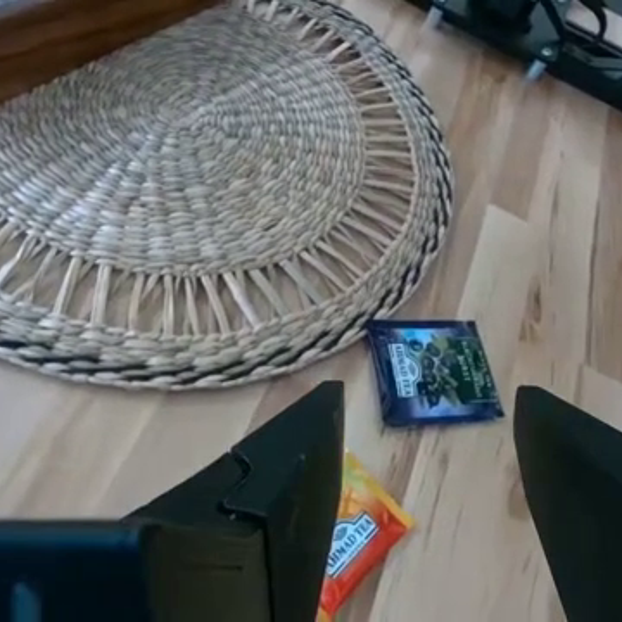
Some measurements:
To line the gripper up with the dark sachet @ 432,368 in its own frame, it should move 1 centimeter right and 8 centimeters down.
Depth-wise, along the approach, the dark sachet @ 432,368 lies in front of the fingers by 20 centimeters.
